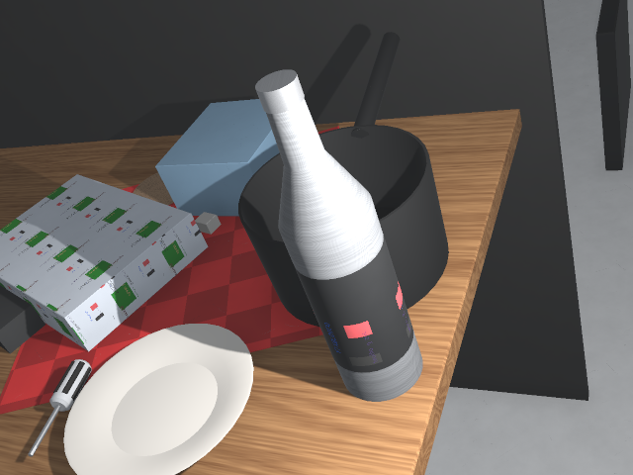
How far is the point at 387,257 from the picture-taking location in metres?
0.570

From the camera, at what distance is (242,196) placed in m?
0.748

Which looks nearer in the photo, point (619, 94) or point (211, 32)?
point (211, 32)

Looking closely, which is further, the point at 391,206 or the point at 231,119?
the point at 231,119

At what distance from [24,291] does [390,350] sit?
0.477m

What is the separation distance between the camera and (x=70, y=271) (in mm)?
850

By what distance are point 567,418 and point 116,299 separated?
3.594 feet

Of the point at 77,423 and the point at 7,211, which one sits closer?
the point at 77,423

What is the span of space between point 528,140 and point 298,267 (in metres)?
0.740

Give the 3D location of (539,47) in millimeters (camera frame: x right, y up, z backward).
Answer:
(332, 284, -1067)

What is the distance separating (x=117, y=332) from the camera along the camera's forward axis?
2.707 feet

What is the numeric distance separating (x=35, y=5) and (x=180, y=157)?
65.4 cm

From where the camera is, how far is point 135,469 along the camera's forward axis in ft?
2.109

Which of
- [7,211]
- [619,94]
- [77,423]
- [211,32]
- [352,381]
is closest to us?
[352,381]

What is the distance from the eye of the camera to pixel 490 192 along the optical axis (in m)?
0.818

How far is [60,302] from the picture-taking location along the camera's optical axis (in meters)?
0.806

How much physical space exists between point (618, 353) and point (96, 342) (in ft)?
4.080

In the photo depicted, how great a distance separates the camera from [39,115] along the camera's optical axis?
1.566m

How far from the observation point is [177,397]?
2.323 ft

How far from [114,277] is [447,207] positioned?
1.273ft

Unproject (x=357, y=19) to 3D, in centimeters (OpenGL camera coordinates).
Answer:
(6.5, 34.8, -114.2)

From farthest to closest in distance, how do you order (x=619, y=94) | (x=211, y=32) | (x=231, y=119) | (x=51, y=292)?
(x=619, y=94) > (x=211, y=32) > (x=231, y=119) > (x=51, y=292)

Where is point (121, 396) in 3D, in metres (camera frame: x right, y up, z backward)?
(-0.200, -0.162, -0.732)
